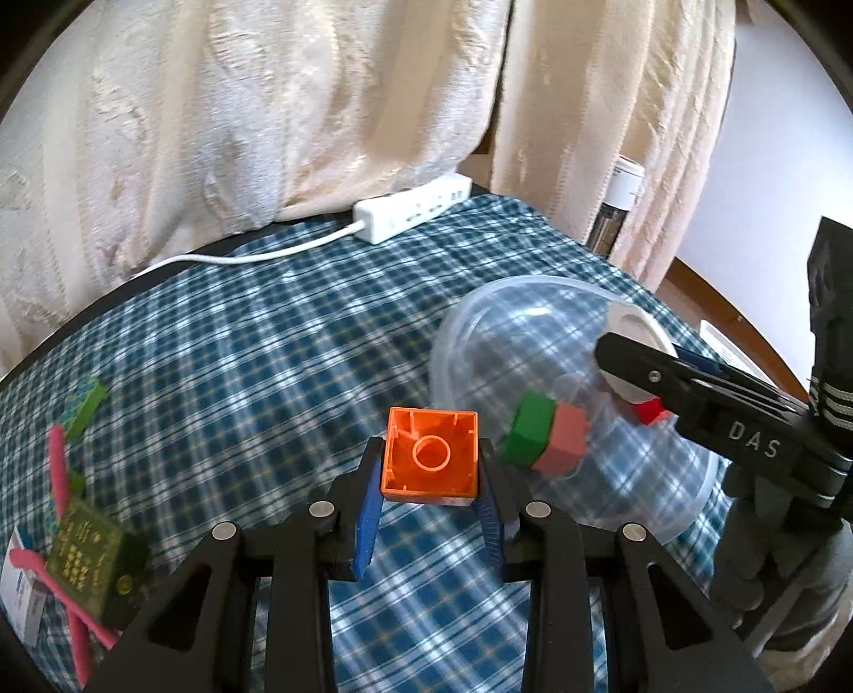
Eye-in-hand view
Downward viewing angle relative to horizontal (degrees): 47
